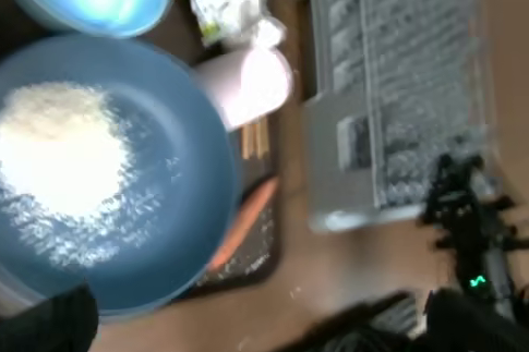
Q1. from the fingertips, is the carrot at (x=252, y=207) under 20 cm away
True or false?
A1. false

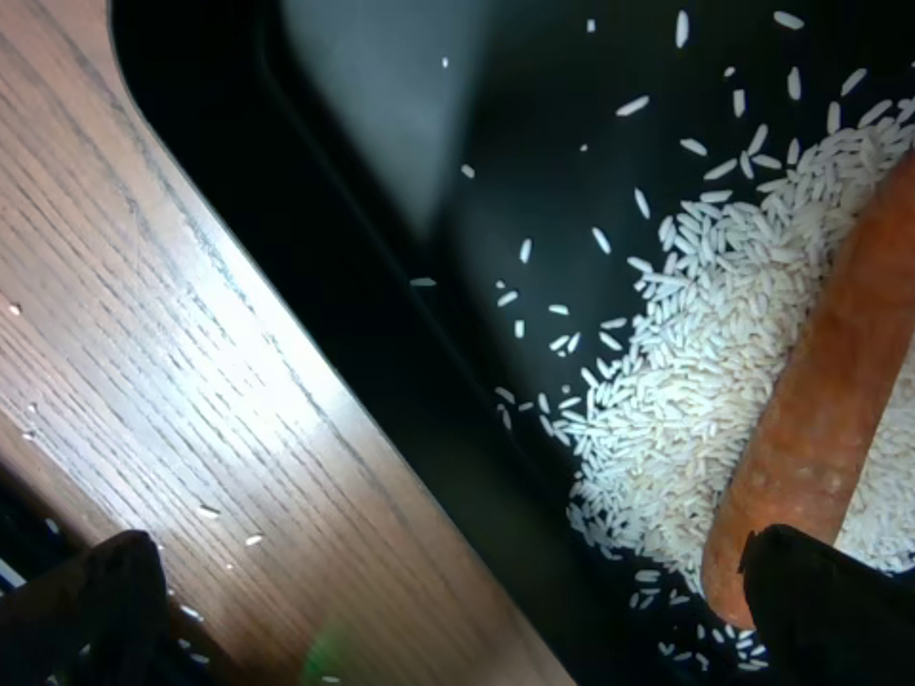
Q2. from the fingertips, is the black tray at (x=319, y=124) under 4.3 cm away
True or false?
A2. false

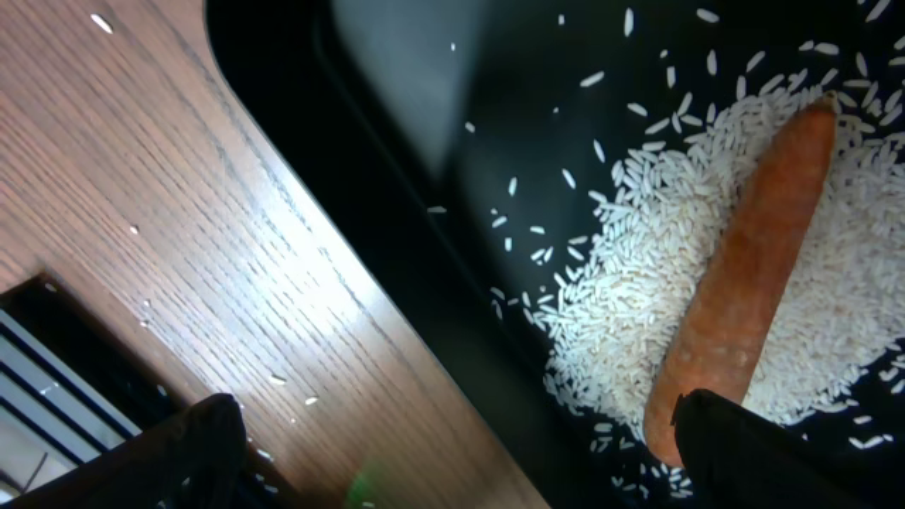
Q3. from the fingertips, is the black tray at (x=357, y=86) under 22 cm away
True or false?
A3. true

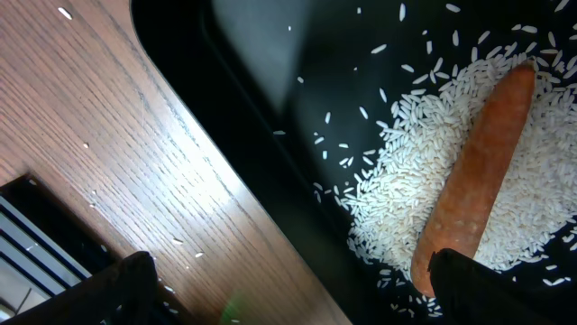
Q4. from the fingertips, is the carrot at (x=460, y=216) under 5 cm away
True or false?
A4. false

